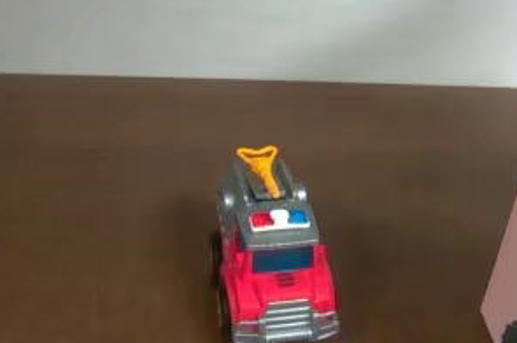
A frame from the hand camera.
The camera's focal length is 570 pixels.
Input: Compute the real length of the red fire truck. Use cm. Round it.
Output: Approximately 11 centimeters
